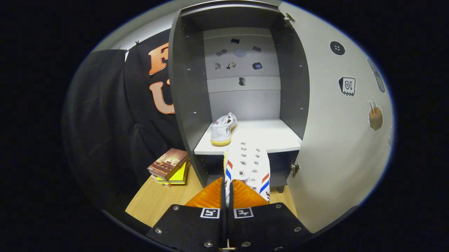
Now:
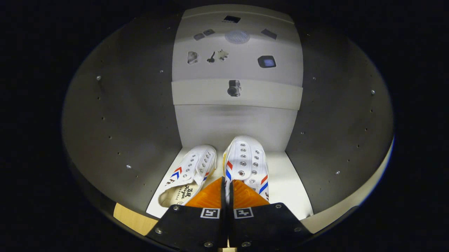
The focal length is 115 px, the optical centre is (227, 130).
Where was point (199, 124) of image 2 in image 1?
[224, 102]
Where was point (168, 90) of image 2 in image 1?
[206, 84]
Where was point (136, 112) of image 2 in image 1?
[196, 90]
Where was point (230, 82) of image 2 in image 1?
[240, 78]
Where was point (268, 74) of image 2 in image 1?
[259, 72]
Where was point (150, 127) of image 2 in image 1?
[200, 99]
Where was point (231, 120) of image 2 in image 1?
[242, 99]
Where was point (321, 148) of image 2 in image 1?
[293, 103]
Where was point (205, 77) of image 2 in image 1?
[226, 76]
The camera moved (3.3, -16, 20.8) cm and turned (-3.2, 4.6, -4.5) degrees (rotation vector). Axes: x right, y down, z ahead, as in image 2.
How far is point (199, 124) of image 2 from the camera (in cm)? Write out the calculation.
Same point in image 1: (224, 102)
Lens distortion: too large to triangulate
Depth ≈ 30.8 cm
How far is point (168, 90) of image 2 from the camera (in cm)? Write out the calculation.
Same point in image 1: (206, 84)
Lens distortion: too large to triangulate
Depth ≈ 24.6 cm
